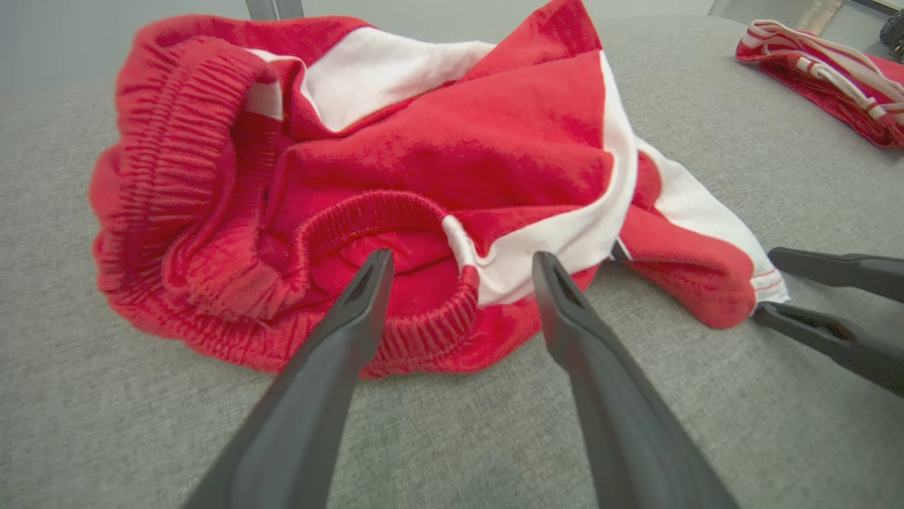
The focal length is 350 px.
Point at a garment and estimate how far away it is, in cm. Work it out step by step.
Location: (330, 140)
Endpoints: (93, 205), (692, 178)
Span in the image = √((692 − 93)² + (205 − 178)²) = 600 px
True span ≈ 20.9 cm
Depth = focal length × true span ÷ span in the image = 350 × 20.9 ÷ 600 = 12.2 cm
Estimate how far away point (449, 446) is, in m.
0.103
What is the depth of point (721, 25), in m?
0.397
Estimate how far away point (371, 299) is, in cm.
8.2
